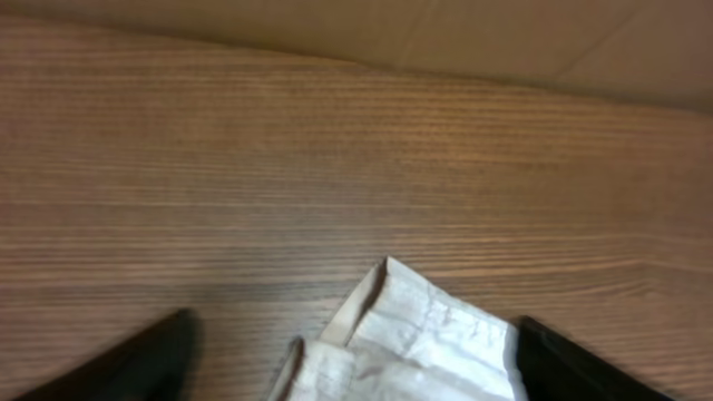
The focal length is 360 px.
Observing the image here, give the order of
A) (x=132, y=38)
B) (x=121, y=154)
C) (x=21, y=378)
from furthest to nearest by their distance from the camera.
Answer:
(x=132, y=38), (x=121, y=154), (x=21, y=378)

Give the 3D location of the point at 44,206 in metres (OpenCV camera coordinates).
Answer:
(-0.160, 0.002, 0.183)

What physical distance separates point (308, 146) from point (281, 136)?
1.8 cm

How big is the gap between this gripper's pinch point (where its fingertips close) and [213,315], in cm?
11.5

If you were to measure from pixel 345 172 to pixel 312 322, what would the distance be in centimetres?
9.5

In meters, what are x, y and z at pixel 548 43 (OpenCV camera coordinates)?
(0.139, -0.115, 0.262)

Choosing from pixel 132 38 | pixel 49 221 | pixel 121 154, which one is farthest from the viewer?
pixel 132 38

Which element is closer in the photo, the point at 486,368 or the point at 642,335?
the point at 486,368

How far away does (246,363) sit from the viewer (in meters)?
0.18

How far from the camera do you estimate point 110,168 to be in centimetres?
19.8

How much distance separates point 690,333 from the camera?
249mm

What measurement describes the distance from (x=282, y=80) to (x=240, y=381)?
0.615ft

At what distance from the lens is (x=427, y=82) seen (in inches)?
11.18

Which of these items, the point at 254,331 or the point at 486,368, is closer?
the point at 254,331

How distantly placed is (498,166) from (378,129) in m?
0.09

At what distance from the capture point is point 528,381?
8.5cm

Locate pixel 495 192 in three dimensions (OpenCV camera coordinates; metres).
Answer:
(0.098, -0.007, 0.257)

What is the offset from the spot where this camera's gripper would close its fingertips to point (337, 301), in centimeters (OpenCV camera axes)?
(-1.0, 2.1, 10.4)

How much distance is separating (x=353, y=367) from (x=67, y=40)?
0.26m

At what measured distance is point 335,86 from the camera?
260 millimetres

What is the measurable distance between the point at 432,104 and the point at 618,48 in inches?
5.71

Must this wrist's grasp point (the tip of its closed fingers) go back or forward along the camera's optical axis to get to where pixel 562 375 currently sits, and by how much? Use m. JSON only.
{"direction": "back", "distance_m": 0.024}

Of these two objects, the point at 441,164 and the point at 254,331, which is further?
the point at 441,164

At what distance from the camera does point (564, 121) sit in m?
0.31

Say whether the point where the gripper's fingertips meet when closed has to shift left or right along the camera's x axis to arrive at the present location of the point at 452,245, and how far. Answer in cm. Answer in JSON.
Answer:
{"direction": "right", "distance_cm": 6.2}

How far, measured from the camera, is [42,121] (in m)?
0.20

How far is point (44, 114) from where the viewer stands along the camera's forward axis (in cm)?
20.1
